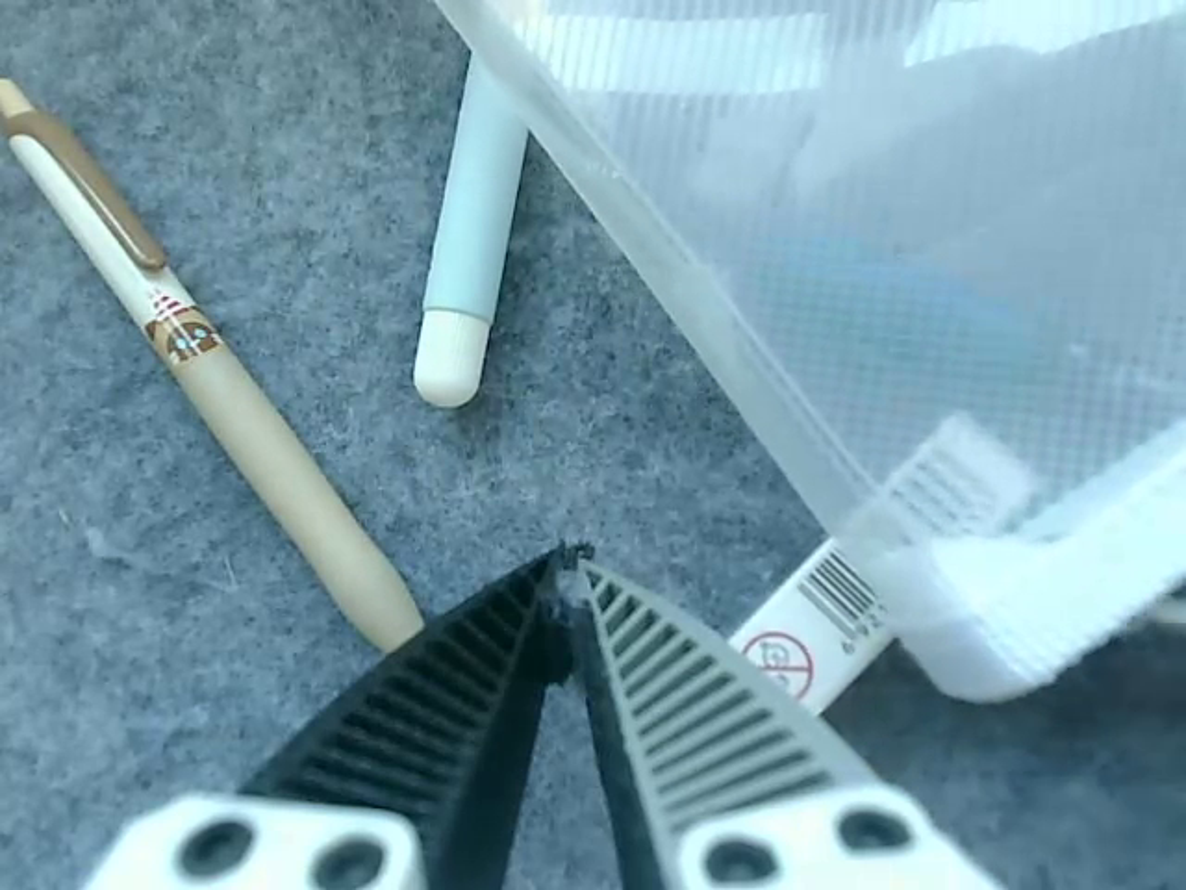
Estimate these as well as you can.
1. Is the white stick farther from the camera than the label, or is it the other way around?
white stick
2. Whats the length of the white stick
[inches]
2.1
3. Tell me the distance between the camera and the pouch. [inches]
5.1
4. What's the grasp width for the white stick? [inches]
0.5
